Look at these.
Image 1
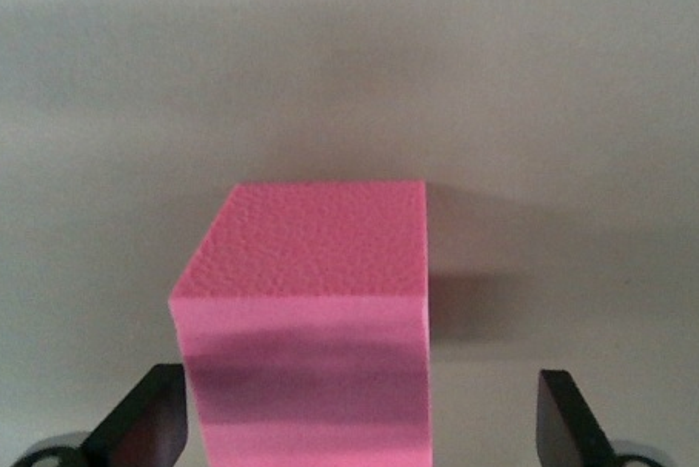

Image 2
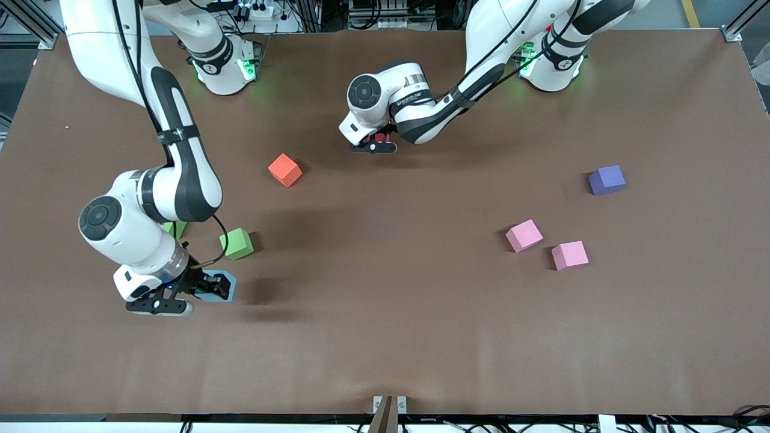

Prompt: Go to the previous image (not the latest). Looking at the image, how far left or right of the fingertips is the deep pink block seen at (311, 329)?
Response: 0.9 centimetres left

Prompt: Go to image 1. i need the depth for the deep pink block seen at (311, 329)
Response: 13.0 centimetres

